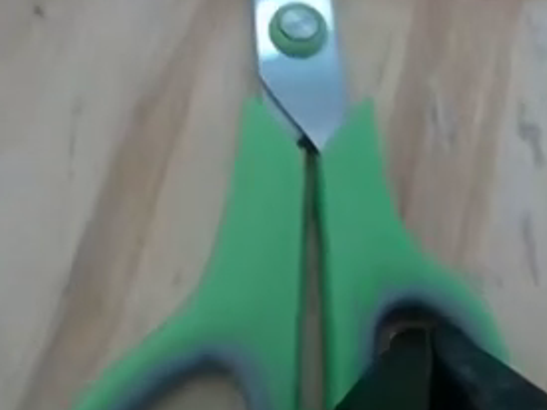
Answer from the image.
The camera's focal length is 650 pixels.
Prompt: dist the surface at 285,108 to the surface at 199,253?
A: 2 centimeters B: 3 centimeters
Response: B: 3 centimeters

Prompt: distance camera the surface at 219,205
A: 12 centimeters B: 22 centimeters
Response: A: 12 centimeters

Prompt: What's the camera's distance to the surface at 285,108?
A: 27 centimeters B: 40 centimeters C: 18 centimeters D: 12 centimeters
Response: D: 12 centimeters

Prompt: The surface at 422,144 is how far from the camera?
A: 20 centimeters B: 13 centimeters
Response: B: 13 centimeters

Prompt: How far does the surface at 118,287 lie from the point of view of this shot?
A: 7 centimeters B: 11 centimeters
Response: B: 11 centimeters

Prompt: i need the depth for the surface at 178,309
A: 24 centimeters B: 53 centimeters C: 11 centimeters D: 5 centimeters
Response: C: 11 centimeters

Prompt: What's the distance from my viewpoint to the surface at 199,253?
A: 2 centimeters B: 4 centimeters C: 7 centimeters D: 12 centimeters
Response: D: 12 centimeters

Prompt: Distance of the surface at 281,106 from the lens?
A: 22 centimeters B: 7 centimeters C: 13 centimeters
Response: C: 13 centimeters

